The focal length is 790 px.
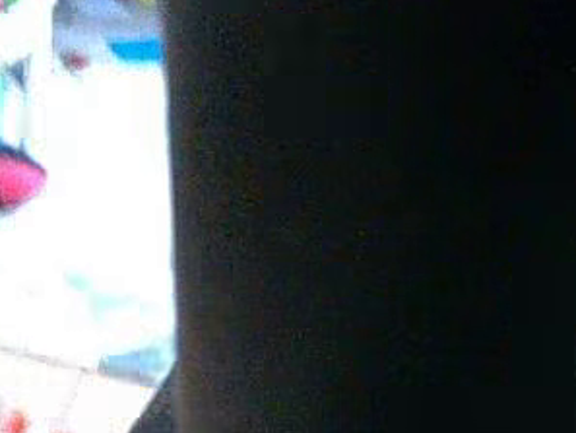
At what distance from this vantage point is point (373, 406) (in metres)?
0.071

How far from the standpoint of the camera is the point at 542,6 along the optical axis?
2.45 inches

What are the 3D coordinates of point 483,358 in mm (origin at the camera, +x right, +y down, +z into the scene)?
(17, 12, 68)

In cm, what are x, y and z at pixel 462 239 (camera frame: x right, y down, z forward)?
(1.4, 0.2, 6.6)

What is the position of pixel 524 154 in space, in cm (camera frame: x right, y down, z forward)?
(1.9, -0.5, 6.5)

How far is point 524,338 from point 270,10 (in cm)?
3.5

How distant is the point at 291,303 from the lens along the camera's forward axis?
0.070 m

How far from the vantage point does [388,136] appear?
0.065 metres

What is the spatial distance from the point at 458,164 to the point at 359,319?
0.016 metres

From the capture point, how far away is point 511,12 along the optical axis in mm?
62

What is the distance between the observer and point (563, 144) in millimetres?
65

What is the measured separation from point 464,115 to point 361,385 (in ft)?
0.083

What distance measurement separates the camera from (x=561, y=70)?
63 millimetres

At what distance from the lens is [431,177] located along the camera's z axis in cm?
6.5

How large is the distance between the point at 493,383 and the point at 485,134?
0.021 meters

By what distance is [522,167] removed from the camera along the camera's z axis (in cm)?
6.5

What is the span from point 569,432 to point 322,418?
0.84 inches
